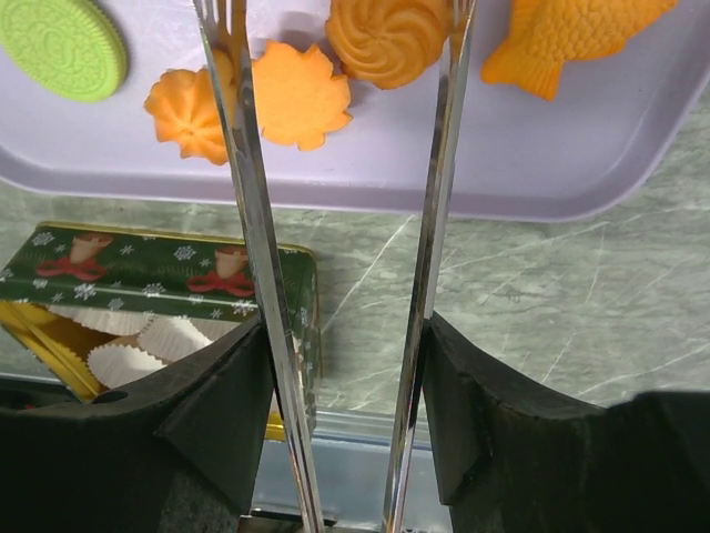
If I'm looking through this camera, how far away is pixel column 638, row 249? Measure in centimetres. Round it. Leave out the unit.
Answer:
23
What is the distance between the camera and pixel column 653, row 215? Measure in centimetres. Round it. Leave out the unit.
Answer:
21
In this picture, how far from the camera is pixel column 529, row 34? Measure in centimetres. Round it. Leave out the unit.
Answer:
14
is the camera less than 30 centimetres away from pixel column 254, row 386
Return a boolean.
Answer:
True
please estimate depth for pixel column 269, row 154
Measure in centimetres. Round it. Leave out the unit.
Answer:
20
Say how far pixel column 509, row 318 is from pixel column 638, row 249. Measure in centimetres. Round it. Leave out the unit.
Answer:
9
